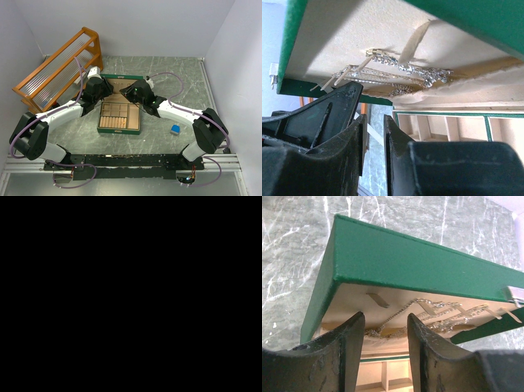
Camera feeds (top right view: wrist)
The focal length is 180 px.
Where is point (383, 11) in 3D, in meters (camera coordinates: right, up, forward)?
(-0.004, 0.037, 0.076)

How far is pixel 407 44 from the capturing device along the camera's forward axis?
10.4cm

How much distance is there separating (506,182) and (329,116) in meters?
0.173

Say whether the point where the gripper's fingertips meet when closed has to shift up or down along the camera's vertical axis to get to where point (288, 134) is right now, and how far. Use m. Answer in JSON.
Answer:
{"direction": "down", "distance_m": 0.020}

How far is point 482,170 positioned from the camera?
0.104ft

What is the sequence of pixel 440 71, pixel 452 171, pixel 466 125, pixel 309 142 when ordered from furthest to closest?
pixel 466 125 > pixel 309 142 > pixel 440 71 > pixel 452 171

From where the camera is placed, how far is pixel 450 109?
21.6 centimetres

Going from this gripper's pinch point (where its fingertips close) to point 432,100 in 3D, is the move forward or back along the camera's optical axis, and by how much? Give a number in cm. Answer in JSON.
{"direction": "forward", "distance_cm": 8.0}

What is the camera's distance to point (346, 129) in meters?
0.106

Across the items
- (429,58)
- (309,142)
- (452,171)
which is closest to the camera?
(452,171)

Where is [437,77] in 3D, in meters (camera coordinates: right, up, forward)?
(0.039, 0.018, 0.158)

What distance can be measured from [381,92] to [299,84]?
0.104 metres

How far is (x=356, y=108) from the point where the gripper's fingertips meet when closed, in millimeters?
47

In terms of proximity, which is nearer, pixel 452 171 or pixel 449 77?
pixel 452 171

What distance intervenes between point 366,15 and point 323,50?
2.18 inches

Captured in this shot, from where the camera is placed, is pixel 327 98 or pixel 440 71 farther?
pixel 327 98

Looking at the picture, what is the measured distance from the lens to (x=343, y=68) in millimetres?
158

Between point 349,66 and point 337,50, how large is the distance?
31 millimetres

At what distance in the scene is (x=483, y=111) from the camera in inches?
7.29

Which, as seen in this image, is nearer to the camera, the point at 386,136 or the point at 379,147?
the point at 386,136

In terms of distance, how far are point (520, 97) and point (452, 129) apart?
0.281ft

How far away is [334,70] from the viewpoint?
0.168 metres

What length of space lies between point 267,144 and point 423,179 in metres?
0.200

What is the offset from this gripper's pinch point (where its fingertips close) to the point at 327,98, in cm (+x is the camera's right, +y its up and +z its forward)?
(-5.4, 1.8, 3.3)

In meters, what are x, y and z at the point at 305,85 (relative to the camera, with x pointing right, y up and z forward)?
(-0.110, 0.016, 0.216)

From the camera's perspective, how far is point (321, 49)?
0.385 ft

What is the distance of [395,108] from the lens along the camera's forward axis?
0.297 meters
